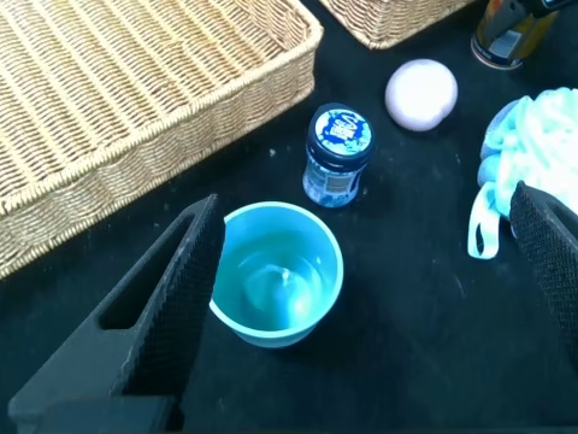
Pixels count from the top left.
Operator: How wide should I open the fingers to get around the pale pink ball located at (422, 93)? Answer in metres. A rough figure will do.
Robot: about 0.07m
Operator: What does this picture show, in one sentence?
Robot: A gripper's dark jaws reach over a black surface holding a light blue cup, a small blue-lidded jar, a pale round ball, a light blue mesh bath puff, a partly visible can-like container and two woven baskets.
